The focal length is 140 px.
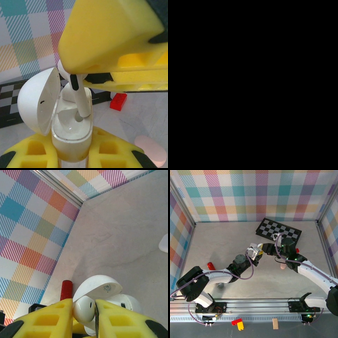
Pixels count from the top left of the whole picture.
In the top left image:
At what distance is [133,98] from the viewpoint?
17.59 inches

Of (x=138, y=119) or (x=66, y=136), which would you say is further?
(x=138, y=119)

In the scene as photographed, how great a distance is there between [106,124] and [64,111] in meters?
0.308

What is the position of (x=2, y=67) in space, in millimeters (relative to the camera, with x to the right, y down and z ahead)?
(-298, -60, 479)

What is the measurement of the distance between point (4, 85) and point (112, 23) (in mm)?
518

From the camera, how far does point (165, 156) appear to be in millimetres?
258

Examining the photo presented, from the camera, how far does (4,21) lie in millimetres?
441

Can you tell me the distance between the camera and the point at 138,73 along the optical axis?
0.233ft

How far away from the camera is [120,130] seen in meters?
0.341

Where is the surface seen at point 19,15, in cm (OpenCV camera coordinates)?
(-23.1, -24.4, 46.9)

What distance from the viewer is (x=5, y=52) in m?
0.472

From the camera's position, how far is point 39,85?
6.5 cm

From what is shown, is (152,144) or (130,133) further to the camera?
(130,133)

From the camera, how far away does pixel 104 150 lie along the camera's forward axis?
0.069 meters

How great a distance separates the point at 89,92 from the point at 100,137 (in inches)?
1.13

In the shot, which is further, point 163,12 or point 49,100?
point 49,100

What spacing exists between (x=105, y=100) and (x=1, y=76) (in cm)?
38.4
